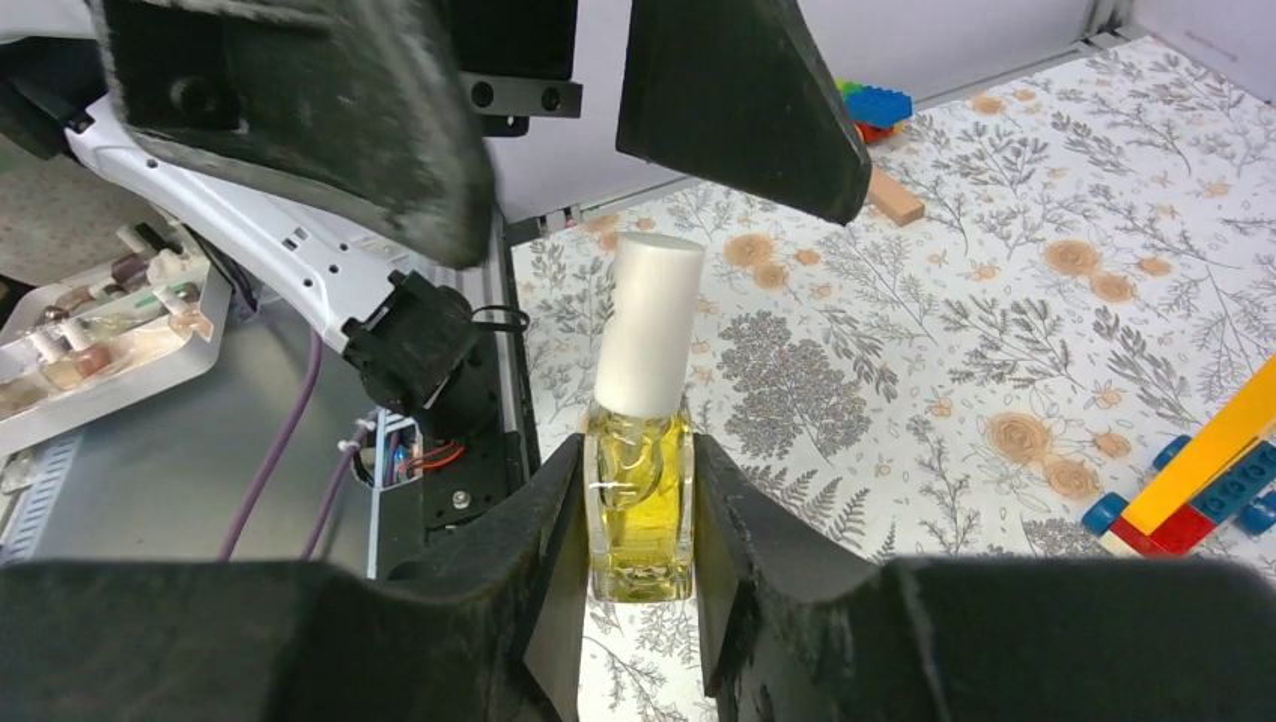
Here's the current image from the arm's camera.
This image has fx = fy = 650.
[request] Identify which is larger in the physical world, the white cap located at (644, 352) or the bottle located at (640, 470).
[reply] The bottle.
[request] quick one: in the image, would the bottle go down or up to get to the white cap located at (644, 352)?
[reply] Up.
